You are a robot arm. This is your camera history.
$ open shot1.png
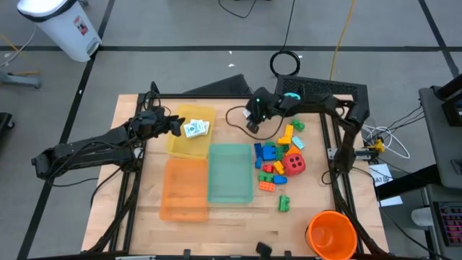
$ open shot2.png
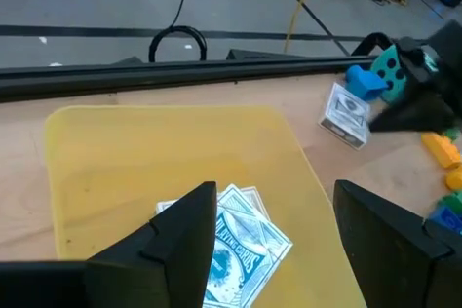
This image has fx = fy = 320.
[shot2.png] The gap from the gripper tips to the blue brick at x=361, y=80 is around 0.430 m.
